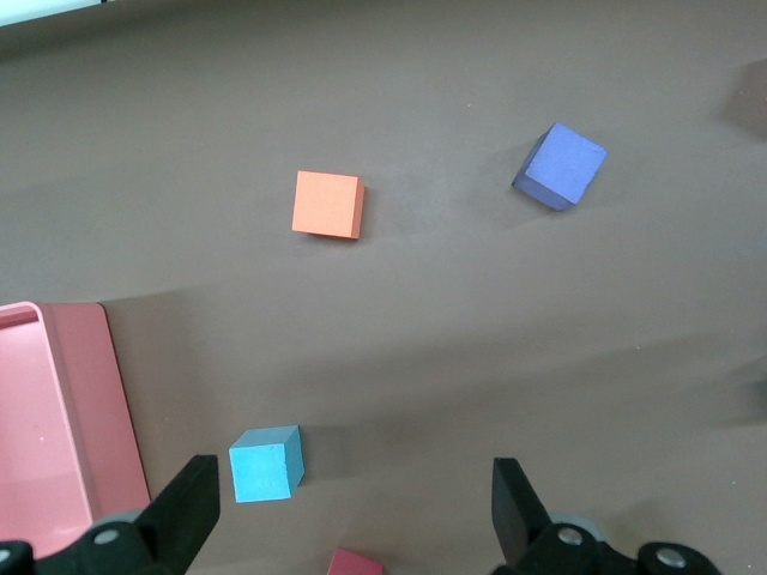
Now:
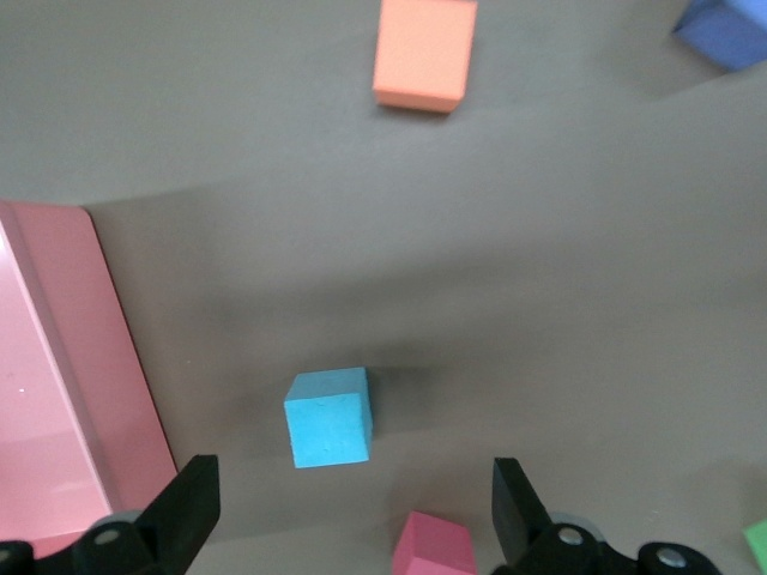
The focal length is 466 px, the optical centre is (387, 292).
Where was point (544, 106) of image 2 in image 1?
[425, 233]
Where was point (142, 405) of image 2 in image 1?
[128, 451]
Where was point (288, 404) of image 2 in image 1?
[232, 450]
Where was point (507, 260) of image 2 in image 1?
[404, 344]
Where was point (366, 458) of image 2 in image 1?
[289, 495]
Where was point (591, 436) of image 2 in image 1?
[480, 487]
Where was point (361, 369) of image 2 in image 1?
[294, 427]
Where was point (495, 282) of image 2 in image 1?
[396, 361]
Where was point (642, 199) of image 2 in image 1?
[503, 299]
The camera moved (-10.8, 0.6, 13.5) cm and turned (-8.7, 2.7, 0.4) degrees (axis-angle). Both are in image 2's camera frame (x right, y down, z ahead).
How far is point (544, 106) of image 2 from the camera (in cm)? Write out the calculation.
Same point in image 1: (425, 233)
Lens distortion: small
Without the rotation = (425, 233) rotated by (8.7, -2.7, -0.4) degrees = (403, 159)
Shift in x = 403 − 544 = -141 px
Pixels from centre = 403 − 387 = 16 px
Depth = (focal length × move right − pixels from centre × move ahead) ÷ shift = (466 × (-10.8) − 16 × 13.5) ÷ (-141) = (-5032.8 − 216) ÷ (-141) = -5248.8 ÷ (-141) = 37.2 cm
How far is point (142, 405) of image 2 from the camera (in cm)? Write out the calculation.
Same point in image 1: (128, 451)
Lens distortion: small
Without the rotation = (128, 451) rotated by (8.7, -2.7, -0.4) degrees = (110, 380)
Shift in x = 110 − 142 = -32 px
Pixels from centre = 110 − 387 = -277 px
Depth = (focal length × move right − pixels from centre × move ahead) ÷ shift = (466 × (-10.8) − (-277) × 13.5) ÷ (-32) = (-5032.8 − (-3739.5)) ÷ (-32) = -1293.3 ÷ (-32) = 40.4 cm
